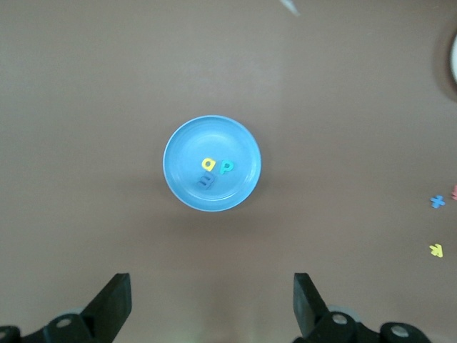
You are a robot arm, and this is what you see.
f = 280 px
(1) Estimate the distance from the fingertips to the blue plate at <186, 154>.
[1] 0.281 metres
[2] 1.016 metres
[3] 0.662 metres
[4] 0.431 metres
Solution: [4]
